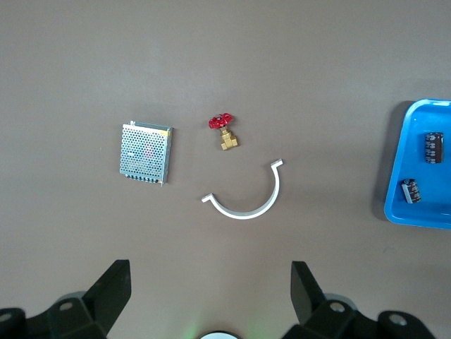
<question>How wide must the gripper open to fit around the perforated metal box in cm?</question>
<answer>Roughly 11 cm</answer>
